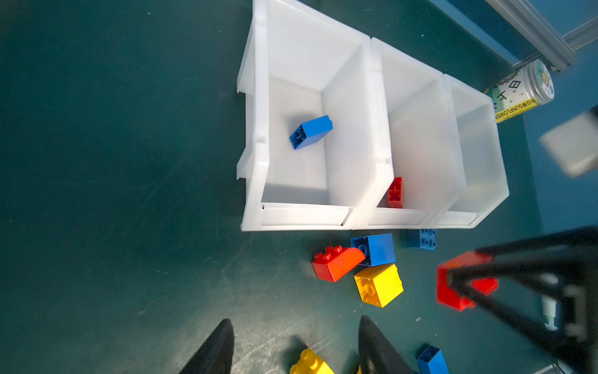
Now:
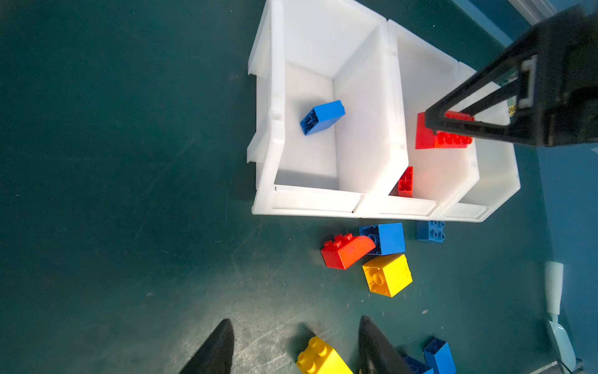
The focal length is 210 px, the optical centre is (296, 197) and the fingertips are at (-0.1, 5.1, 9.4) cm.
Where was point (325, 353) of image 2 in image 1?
[316, 366]
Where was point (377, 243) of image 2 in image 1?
[367, 254]
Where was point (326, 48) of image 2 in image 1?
[313, 65]
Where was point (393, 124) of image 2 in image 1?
[378, 139]
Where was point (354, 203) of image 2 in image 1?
[343, 216]
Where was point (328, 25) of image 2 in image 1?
[313, 45]
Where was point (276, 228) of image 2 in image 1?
[267, 243]
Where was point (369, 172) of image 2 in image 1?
[357, 185]
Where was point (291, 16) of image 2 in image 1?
[277, 38]
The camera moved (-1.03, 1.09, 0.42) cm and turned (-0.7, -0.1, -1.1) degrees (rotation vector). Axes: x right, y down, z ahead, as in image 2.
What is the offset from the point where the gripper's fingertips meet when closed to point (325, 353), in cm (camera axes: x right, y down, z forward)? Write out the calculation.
Match in image 1: (316, 366)
Lens distortion: small
With the camera's turn undone = (316, 366) rotated by (0.7, 0.1, 1.1) degrees = (313, 362)
Parallax in x = 313 - 325 = -12 px
Pixels from centre = 313 - 296 = 17 px
Depth = (focal length × move right - pixels from centre × move ahead) / parallax = (210 × (-1.03) - 17 × 0.42) / (-12) = (-216.3 - 7.14) / (-12) = -223.44 / (-12) = 18.6 cm
Right of the camera ≈ 2.7 cm
Down from the camera ≈ 12.9 cm
From the fingertips = (right, down, depth) - fingertips = (2.7, 12.9, 18.6) - (-0.1, 5.1, 9.4) = (2.8, 7.8, 9.2) cm
Would the fingertips close on that exact spot? no
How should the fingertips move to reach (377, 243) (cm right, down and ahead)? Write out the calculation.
Match in image 1: (367, 254)
Lens distortion: small
With the camera's turn undone = (367, 254) rotated by (0.7, 0.1, 1.1) degrees = (366, 253)
Parallax in x = 366 - 377 = -11 px
Pixels from centre = 366 - 296 = 70 px
Depth = (focal length × move right - pixels from centre × move ahead) / parallax = (210 × (-1.03) - 70 × 0.42) / (-11) = (-216.3 - 29.4) / (-11) = -245.7 / (-11) = 22.3 cm
Right of the camera ≈ 8.7 cm
Down from the camera ≈ 4.5 cm
From the fingertips = (right, down, depth) - fingertips = (8.7, 4.5, 22.3) - (-0.1, 5.1, 9.4) = (8.8, -0.6, 12.9) cm
Would the fingertips close on that exact spot? no
